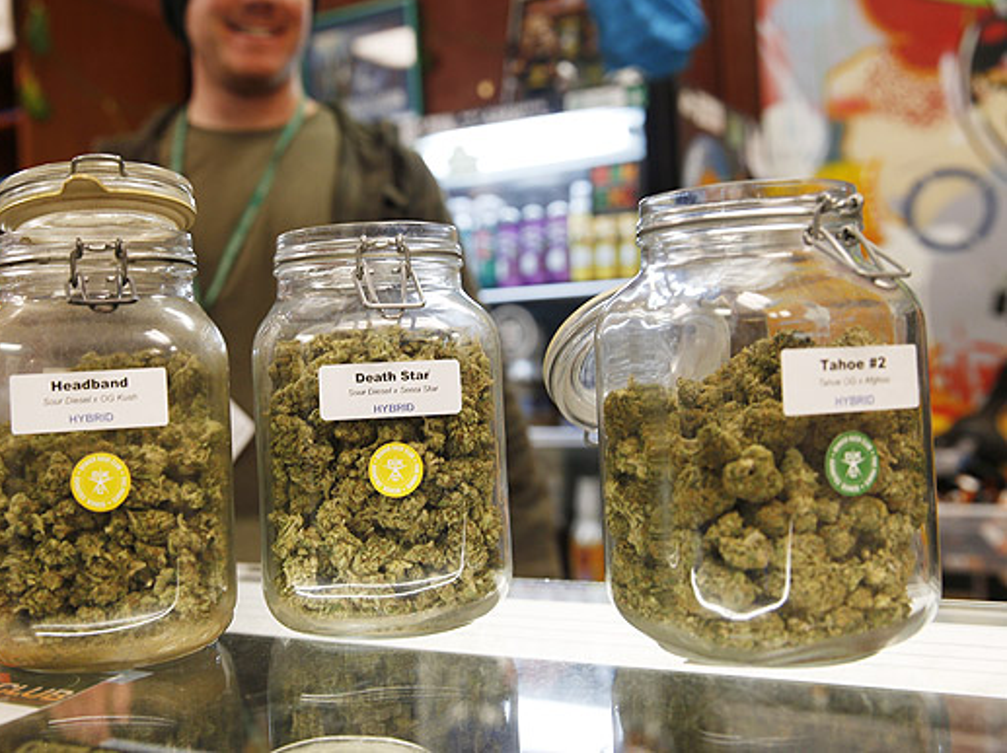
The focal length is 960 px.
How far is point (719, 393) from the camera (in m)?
0.617
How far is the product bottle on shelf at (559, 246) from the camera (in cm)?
289.3
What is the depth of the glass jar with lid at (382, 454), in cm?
70.3
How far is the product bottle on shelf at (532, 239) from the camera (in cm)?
293.8
